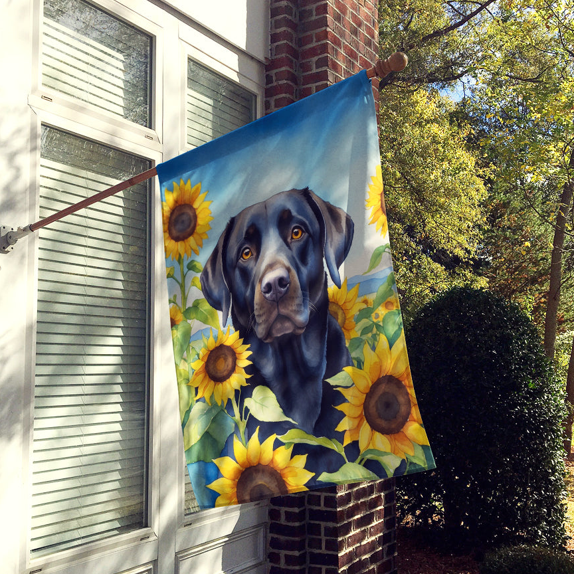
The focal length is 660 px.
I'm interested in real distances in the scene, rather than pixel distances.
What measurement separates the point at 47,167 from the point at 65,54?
590mm

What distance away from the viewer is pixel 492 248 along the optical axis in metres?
16.8

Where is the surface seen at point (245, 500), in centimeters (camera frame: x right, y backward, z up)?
(-15, -237, -77)

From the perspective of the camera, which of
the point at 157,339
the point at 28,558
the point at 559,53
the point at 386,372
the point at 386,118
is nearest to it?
the point at 386,372

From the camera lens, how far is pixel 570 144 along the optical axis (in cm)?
849

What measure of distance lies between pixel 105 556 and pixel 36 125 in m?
2.05

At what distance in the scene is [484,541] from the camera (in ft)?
19.0

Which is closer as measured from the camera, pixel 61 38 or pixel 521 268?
pixel 61 38

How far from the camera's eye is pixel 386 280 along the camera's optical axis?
2.40 meters

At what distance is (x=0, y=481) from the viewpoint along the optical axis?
268cm

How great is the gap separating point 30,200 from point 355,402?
168 cm

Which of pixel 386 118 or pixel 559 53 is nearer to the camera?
pixel 559 53

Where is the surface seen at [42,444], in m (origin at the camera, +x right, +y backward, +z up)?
(-1.09, -2.93, -0.70)

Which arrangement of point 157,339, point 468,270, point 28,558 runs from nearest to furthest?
point 28,558 < point 157,339 < point 468,270

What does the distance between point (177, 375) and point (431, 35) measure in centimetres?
1154

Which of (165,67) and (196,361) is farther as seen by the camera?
(165,67)

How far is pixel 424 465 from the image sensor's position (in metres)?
2.22

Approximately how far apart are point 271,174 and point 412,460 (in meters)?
1.17

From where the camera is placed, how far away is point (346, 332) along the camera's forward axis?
2412 mm

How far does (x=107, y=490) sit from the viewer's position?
10.6 ft

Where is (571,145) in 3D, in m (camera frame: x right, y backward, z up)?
(3.73, -8.82, 1.86)

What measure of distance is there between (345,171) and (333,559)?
2.77 m

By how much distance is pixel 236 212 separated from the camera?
258 cm
